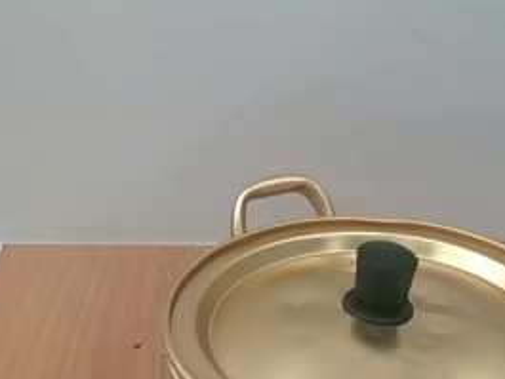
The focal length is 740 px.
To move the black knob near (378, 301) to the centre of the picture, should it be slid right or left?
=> left
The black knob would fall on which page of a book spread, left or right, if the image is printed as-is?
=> right
